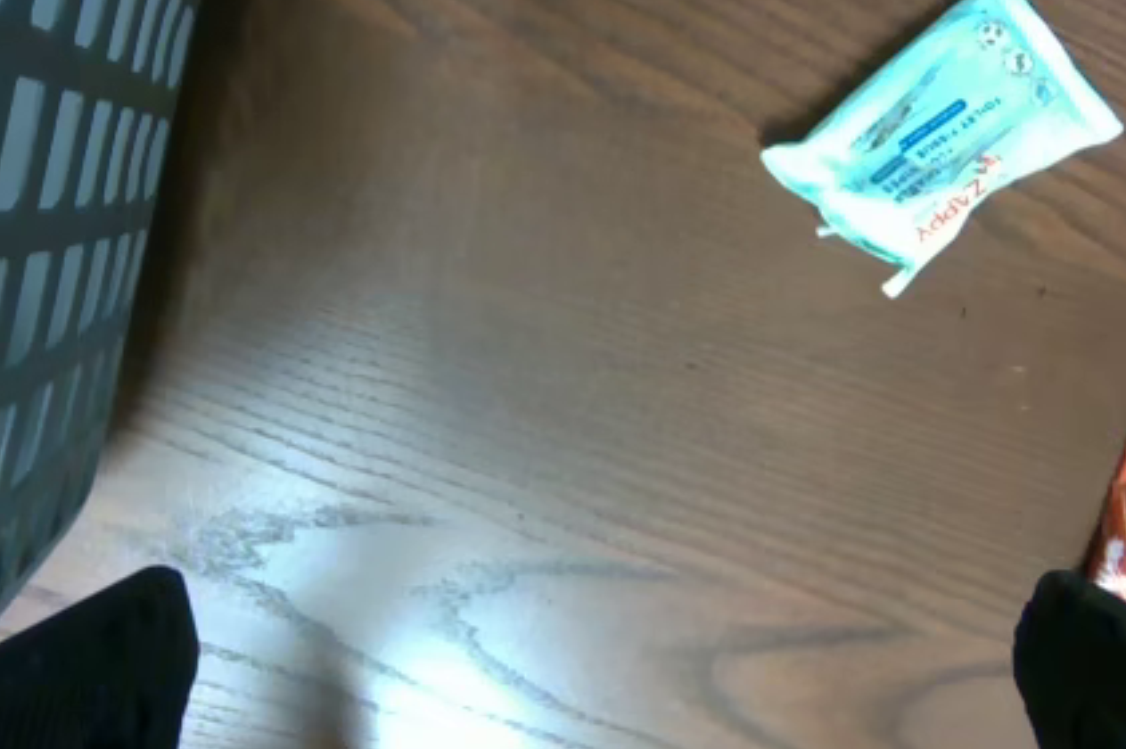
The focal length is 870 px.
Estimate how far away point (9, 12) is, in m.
0.154
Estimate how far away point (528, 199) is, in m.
0.346
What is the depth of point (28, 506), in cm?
23.3
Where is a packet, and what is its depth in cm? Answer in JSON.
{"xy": [977, 108], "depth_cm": 34.1}
